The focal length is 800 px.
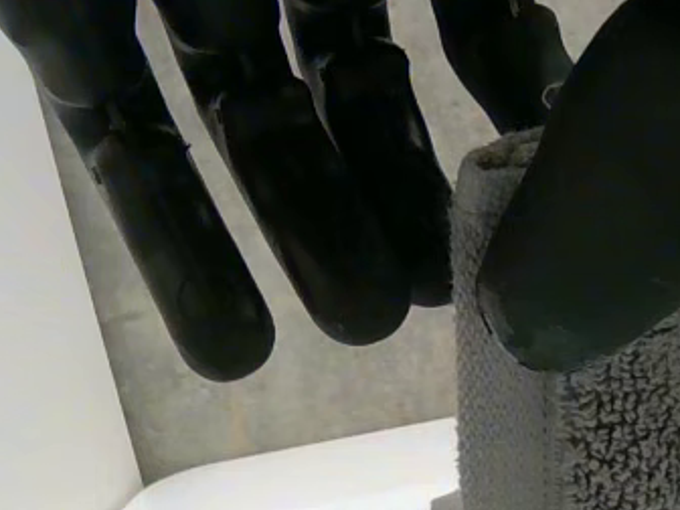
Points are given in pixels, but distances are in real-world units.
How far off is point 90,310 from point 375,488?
0.957 feet

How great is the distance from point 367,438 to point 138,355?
20.4cm

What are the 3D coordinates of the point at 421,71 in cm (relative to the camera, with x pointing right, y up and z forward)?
(6.7, 14.4, 64.8)

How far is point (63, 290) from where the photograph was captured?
642 millimetres

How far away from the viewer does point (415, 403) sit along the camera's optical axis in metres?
0.66

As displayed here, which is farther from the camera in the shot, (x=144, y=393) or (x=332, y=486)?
(x=144, y=393)

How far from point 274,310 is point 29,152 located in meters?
0.22

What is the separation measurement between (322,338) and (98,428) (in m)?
0.19

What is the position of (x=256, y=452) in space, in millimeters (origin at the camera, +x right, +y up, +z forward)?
(-71, -170, 682)

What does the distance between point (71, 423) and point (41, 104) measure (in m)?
0.26

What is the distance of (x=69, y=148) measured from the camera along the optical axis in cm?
68.7

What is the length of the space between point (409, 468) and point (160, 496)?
0.669ft

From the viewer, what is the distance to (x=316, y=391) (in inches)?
26.49

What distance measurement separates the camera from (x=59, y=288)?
2.087 ft

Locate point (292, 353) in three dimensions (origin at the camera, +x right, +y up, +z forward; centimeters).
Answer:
(-3.9, -8.3, 67.4)

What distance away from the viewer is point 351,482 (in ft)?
1.80

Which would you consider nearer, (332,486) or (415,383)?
(332,486)

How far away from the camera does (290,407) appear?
676mm

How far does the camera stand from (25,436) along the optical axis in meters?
0.53

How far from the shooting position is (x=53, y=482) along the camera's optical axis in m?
0.55
